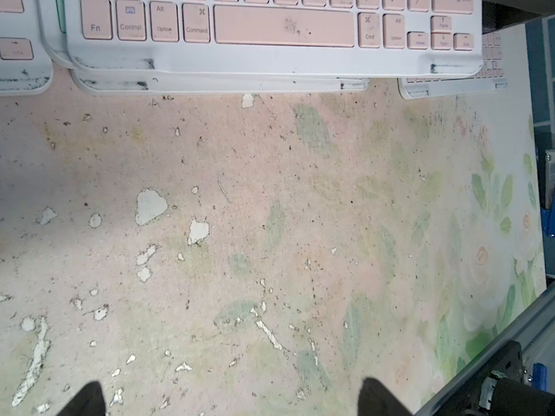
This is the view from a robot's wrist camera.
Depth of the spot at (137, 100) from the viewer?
18.1 centimeters

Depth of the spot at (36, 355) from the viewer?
15.6 centimeters

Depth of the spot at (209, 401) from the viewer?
21.9 centimeters

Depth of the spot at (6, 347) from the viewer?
14.8 centimeters

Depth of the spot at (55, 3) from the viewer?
14.1 centimeters

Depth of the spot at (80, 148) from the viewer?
16.3 centimeters

